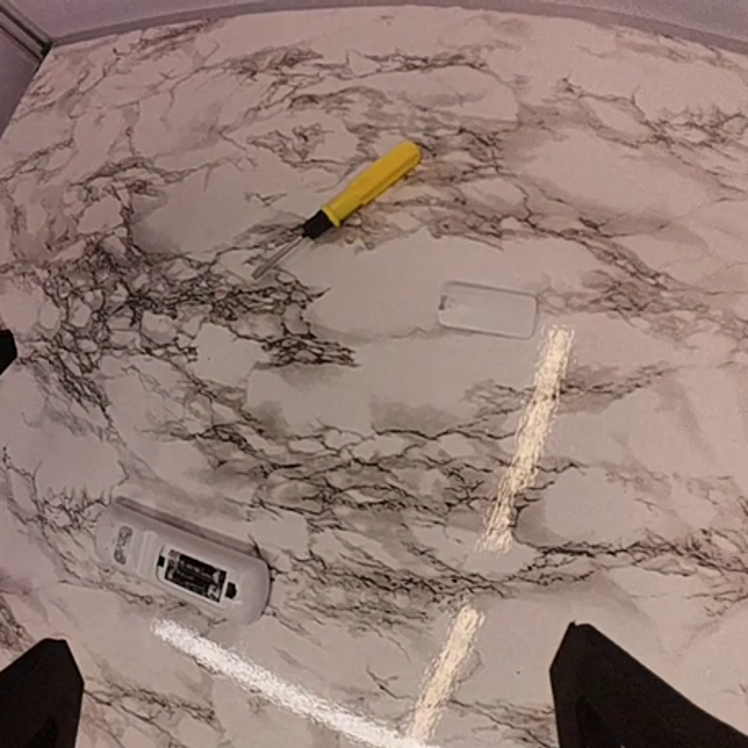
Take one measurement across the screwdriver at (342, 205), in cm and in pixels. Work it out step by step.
Actual span ≈ 14.9 cm
Edge pixels: (254, 277), (416, 147)
Apparent span = √((416 - 254)² + (277 - 147)²) = 208 px
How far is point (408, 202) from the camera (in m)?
0.37
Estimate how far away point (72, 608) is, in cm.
40.8
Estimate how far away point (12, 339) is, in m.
0.25
